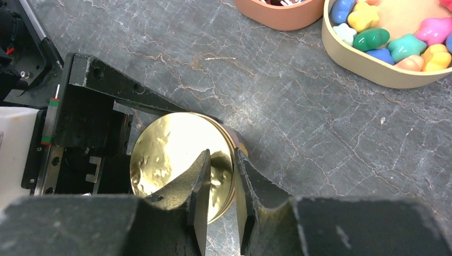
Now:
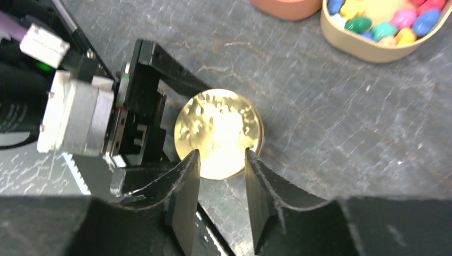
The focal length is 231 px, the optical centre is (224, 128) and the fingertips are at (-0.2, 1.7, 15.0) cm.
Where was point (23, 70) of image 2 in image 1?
out of view
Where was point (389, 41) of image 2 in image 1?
[413, 62]
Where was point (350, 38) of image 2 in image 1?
[359, 58]
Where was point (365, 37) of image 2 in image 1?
[379, 56]
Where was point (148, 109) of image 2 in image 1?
[99, 138]
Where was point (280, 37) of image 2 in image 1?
[272, 50]
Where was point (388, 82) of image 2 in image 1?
[410, 113]
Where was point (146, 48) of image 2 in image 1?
[78, 65]
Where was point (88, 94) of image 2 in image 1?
out of view
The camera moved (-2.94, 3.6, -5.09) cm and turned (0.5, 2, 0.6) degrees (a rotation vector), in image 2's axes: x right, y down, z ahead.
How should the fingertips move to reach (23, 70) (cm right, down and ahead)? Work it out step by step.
Same point in image 1: out of view, so can't triangulate
Depth ~ 18.4 cm
Right of the camera ~ -16.2 cm
Down from the camera ~ -4.7 cm
From the fingertips = (right, down, depth) - fingertips = (-16.2, -4.7, 18.4) - (-0.2, 1.7, 15.0) = (-16.0, -6.4, 3.4) cm
Between the fingers? no
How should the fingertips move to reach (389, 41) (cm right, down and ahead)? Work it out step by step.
Same point in image 1: (413, 62)
Lens distortion: small
Corrected for the turn = (413, 62) rotated by (-0.5, -2, -0.6) degrees = (399, 64)
Shift in y = 64 - 41 = 23 px
Pixels from centre = 64 - 128 = -64 px
Depth = (focal length * move down - pixels from centre * move ahead) / shift = (231 * 3.6 - (-64) * (-5.09)) / 23 = (831.6 - 325.76) / 23 = 505.84 / 23 = 22.0 cm
Right of the camera ~ 15.9 cm
Down from the camera ~ -8.4 cm
From the fingertips = (right, down, depth) - fingertips = (15.9, -8.4, 22.0) - (-0.2, 1.7, 15.0) = (16.1, -10.1, 7.0) cm
Between the fingers? no
